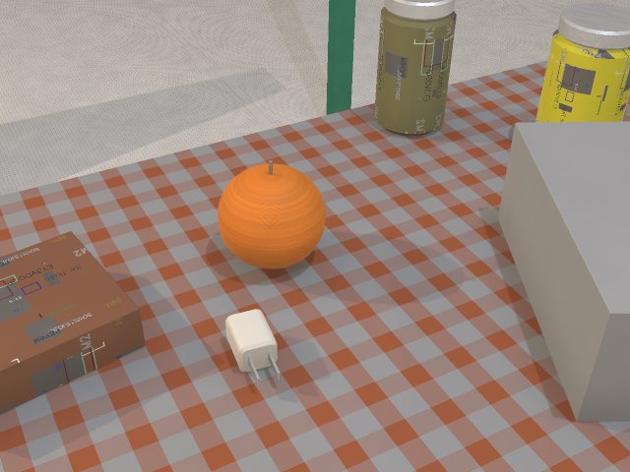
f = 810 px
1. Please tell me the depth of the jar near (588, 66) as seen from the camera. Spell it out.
Sixty-three centimetres
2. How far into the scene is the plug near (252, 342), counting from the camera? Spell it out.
Forty-nine centimetres
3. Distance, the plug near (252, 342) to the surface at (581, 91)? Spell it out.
Thirty-four centimetres
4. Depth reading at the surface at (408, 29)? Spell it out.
Sixty-seven centimetres
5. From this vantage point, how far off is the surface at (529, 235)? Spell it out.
Fifty-six centimetres
